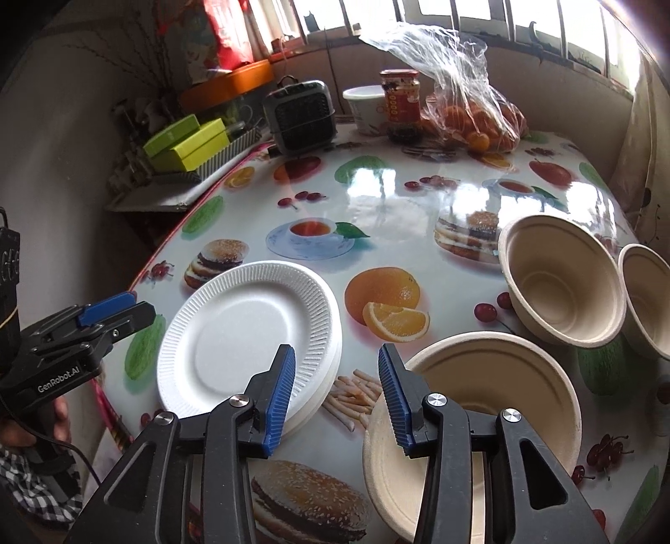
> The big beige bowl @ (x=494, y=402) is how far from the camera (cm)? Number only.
13.7
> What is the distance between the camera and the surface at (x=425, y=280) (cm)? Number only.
21.8
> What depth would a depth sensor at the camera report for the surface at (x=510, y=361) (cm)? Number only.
12.6
